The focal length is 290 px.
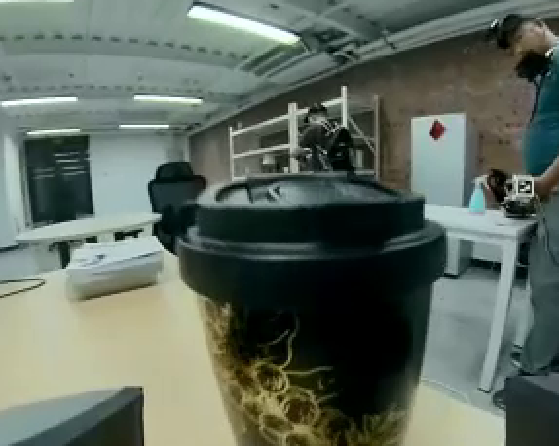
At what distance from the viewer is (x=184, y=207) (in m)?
2.34

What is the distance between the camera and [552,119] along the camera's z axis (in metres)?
0.73

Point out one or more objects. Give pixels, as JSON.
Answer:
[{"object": "bottle", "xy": [312, 378]}, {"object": "black lid", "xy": [308, 221]}]

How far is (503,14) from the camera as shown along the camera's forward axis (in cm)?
187.4

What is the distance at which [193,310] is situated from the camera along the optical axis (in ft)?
1.45
